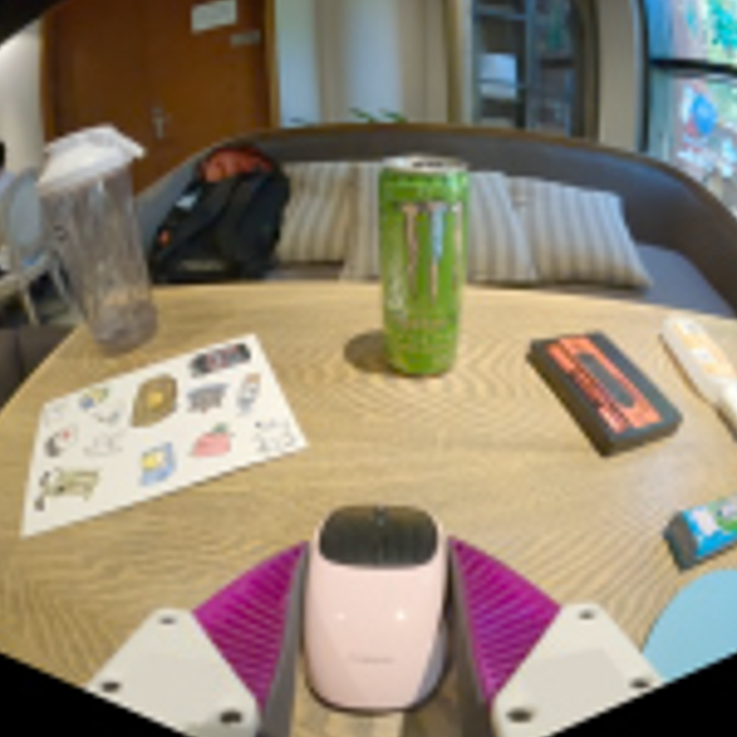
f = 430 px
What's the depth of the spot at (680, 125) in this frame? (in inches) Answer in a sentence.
Along the camera's viewing axis, the spot at (680, 125) is 53.1 in out.
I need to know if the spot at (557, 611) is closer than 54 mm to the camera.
no
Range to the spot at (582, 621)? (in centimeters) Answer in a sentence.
Looking through the camera, the spot at (582, 621) is about 8.2 cm away.
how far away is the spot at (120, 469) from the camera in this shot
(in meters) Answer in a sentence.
The spot at (120, 469) has a depth from the camera of 0.250 m.
